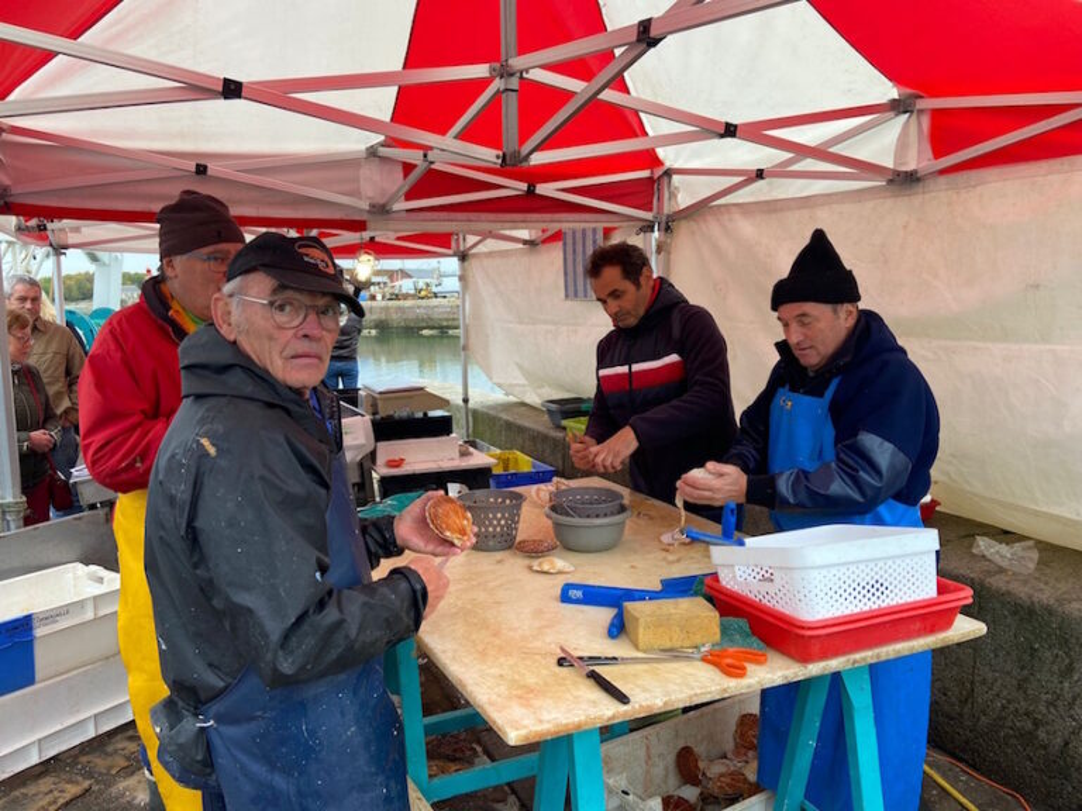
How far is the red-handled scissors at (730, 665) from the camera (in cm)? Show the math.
Edges: (700, 660), (767, 660)
Actual size across the view: about 14.3 cm
Size in pixels = 767 - 700 = 67 px
Focal length: about 720 px
Depth = focal length * actual size / size in pixels = 720 * 14.3 / 67 = 153.7 cm
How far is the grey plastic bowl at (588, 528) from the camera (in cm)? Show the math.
Edges: (546, 514), (629, 516)
Actual size across the view: about 26.9 cm
Size in pixels = sqrt((629 - 546)^2 + (516 - 514)^2) = 83 px
Depth = focal length * actual size / size in pixels = 720 * 26.9 / 83 = 233.3 cm
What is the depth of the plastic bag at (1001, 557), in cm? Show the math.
Edges: (971, 549), (1039, 555)
Actual size across the view: about 29.5 cm
Size in pixels = sqrt((1039 - 971)^2 + (555 - 549)^2) = 68 px
Depth = focal length * actual size / size in pixels = 720 * 29.5 / 68 = 312.4 cm
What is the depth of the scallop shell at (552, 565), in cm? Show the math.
Edges: (530, 566), (573, 566)
Actual size across the view: about 13.2 cm
Size in pixels = 573 - 530 = 43 px
Depth = focal length * actual size / size in pixels = 720 * 13.2 / 43 = 221.0 cm
